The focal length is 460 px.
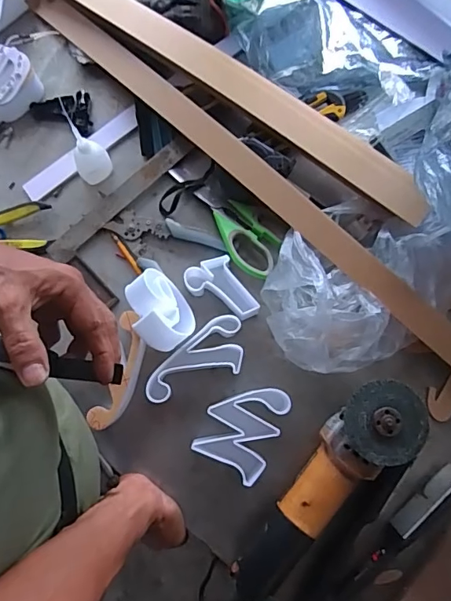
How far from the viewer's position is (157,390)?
54.2 cm

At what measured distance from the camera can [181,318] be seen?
21.77 inches

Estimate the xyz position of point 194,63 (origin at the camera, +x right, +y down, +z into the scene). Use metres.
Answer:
(-0.041, -0.312, 0.607)

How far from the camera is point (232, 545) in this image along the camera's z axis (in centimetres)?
54.6

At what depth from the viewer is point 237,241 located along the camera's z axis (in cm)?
59.8

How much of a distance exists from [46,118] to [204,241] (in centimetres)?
27.6

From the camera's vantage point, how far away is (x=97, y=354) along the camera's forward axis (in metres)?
0.377

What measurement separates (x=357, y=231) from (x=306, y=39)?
28.1 centimetres

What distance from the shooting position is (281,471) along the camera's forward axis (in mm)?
566

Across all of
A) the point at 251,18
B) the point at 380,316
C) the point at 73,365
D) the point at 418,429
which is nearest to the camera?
the point at 73,365

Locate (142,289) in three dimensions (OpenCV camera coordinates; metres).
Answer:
(-0.101, -0.014, 0.559)

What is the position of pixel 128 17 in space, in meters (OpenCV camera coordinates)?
(-0.131, -0.381, 0.620)

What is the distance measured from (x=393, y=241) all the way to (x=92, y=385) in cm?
41.1

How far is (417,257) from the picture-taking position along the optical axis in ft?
1.845

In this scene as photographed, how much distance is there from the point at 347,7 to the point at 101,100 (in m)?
0.388

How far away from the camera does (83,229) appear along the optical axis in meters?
0.603

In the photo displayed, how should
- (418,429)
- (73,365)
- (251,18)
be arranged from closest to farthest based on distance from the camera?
(73,365) → (418,429) → (251,18)

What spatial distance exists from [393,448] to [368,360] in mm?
114

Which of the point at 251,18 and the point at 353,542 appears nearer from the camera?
the point at 353,542

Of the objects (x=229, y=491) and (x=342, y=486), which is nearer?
(x=342, y=486)

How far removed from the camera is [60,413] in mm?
481

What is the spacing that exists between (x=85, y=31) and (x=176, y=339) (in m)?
0.459
